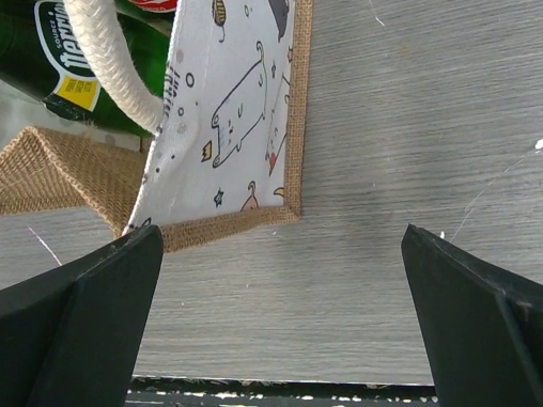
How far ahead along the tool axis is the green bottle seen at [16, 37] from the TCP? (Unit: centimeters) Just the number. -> 8.7
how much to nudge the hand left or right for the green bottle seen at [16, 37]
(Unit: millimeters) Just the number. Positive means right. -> -118
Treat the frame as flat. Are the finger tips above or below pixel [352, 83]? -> below
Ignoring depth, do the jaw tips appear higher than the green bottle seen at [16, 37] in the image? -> no
